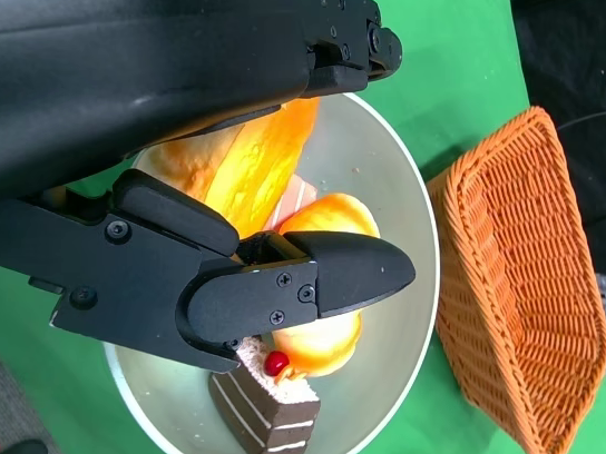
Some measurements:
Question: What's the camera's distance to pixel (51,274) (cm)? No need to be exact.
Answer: Roughly 9 cm from the viewpoint.

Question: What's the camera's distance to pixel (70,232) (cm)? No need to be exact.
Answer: Roughly 9 cm from the viewpoint.

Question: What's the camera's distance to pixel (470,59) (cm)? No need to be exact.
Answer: Roughly 46 cm from the viewpoint.

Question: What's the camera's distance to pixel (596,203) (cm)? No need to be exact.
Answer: Roughly 84 cm from the viewpoint.

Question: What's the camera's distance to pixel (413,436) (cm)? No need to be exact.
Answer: Roughly 40 cm from the viewpoint.

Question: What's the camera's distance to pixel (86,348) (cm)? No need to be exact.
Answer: Roughly 25 cm from the viewpoint.

